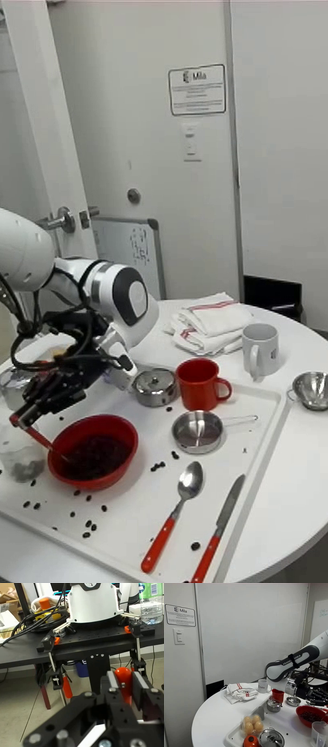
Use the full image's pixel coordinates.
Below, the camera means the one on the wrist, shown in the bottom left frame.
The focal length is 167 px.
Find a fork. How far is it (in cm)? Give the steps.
Location: (124, 673)
Edges: (121, 667), (131, 697)
Span in the image = √((131 − 121)² + (697 − 667)²) = 32 px
Real span ≈ 3.3 cm
Distance = focal length × real span ÷ span in the image = 167 × 3.3 ÷ 32 = 17.2 cm
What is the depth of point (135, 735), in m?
0.078
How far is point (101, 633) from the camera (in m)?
0.445
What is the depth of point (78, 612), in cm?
48.4
